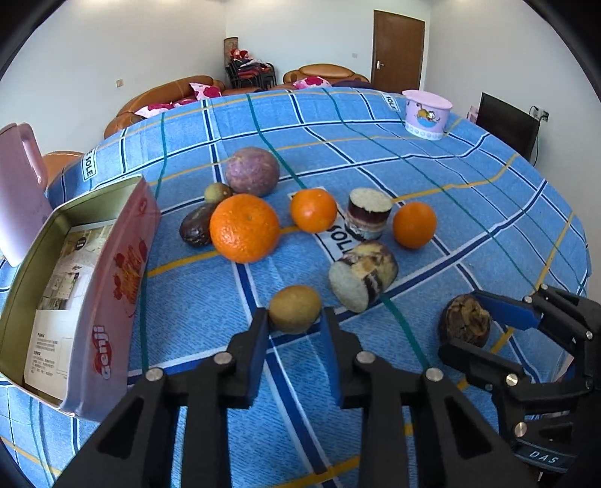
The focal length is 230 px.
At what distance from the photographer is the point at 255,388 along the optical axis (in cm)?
7.8

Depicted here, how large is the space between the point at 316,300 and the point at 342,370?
48 mm

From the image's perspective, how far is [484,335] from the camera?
94mm

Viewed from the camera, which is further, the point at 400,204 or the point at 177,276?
the point at 400,204

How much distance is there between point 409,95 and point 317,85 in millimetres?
3099

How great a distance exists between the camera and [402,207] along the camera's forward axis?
0.157 metres

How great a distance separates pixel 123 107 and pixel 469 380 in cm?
291.9

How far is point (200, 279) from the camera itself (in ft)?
0.485

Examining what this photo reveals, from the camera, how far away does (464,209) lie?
20.0cm

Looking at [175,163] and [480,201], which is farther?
[175,163]

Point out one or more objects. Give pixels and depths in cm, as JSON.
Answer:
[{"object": "purple round fruit", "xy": [252, 172], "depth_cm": 18.0}, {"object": "small brown kiwi", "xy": [295, 309], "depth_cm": 11.2}, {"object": "open pink tin box", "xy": [109, 285], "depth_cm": 10.6}, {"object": "dark fruit", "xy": [197, 227], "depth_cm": 15.4}, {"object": "small green fruit", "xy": [217, 192], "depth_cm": 18.5}, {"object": "blue checked cloth", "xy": [470, 210], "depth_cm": 19.9}]

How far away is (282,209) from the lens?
197mm

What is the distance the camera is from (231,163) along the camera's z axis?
0.182 meters

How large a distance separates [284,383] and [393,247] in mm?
125

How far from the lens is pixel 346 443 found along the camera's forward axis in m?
0.081

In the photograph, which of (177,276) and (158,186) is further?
(158,186)

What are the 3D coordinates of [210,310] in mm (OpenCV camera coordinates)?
(-51, 33, 132)

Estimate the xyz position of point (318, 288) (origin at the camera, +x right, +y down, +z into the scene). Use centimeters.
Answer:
(1.5, 2.0, 14.3)
